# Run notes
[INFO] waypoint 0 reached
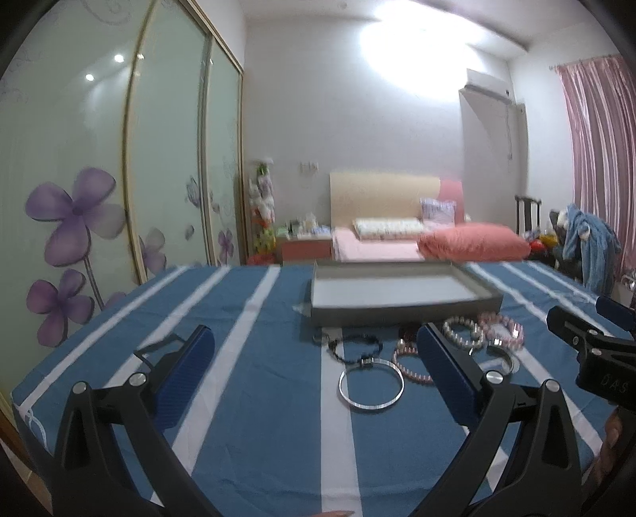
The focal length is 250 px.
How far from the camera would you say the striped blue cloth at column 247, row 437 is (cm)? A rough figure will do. 16cm
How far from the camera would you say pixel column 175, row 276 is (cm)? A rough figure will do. 54cm
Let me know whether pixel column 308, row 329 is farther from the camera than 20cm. Yes
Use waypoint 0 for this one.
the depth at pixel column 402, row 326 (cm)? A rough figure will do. 32cm
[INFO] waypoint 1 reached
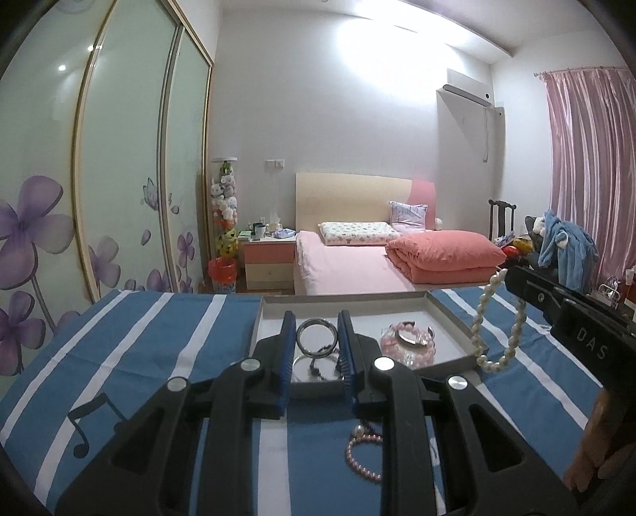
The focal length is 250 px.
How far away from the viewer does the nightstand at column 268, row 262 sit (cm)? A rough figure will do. 207cm
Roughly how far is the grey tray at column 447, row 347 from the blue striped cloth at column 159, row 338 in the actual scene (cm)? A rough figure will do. 46cm
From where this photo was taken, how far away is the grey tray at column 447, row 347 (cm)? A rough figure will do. 33cm
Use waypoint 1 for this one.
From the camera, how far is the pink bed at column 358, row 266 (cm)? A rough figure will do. 154cm
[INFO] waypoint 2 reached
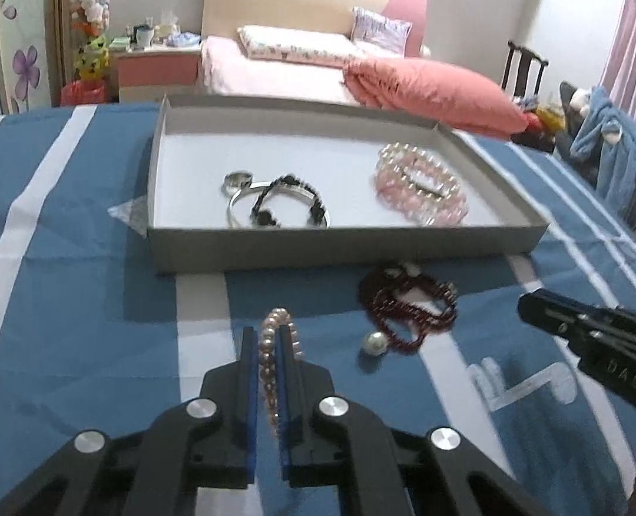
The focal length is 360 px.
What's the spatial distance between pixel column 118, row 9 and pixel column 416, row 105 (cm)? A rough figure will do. 175cm
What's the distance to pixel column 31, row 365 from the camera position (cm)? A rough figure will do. 13cm
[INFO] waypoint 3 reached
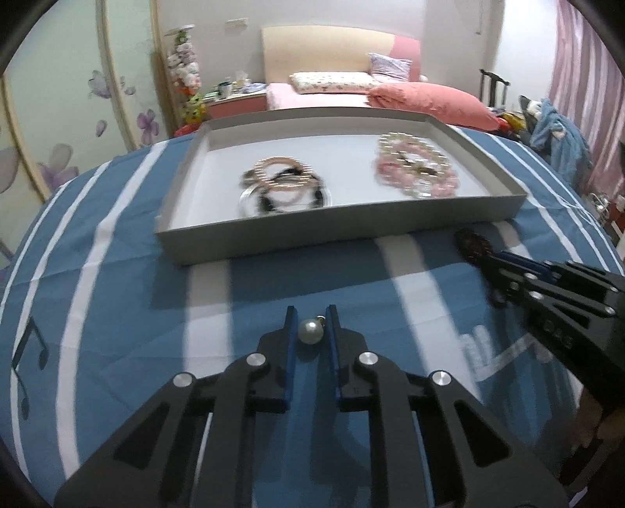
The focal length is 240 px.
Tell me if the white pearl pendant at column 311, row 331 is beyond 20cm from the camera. No
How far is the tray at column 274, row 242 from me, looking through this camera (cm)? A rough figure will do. 15cm
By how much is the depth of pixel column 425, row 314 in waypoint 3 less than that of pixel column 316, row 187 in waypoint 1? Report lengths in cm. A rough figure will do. 209cm
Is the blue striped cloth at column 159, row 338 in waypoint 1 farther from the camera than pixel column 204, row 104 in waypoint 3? No
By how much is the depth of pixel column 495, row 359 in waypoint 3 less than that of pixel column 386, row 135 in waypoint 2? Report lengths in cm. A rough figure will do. 29cm
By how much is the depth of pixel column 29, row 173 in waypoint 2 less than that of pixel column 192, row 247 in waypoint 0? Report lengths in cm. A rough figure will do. 118cm
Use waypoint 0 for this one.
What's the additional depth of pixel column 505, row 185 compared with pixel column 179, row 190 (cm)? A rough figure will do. 107cm
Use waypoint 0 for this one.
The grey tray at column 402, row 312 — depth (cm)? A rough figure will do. 33cm
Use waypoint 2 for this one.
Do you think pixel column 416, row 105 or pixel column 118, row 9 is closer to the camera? Pixel column 416, row 105
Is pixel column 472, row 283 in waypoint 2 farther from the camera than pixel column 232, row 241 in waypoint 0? No
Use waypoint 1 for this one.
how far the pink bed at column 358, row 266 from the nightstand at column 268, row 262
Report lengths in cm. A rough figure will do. 86cm
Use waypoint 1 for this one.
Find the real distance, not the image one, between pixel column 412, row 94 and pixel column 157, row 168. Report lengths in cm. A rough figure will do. 251cm
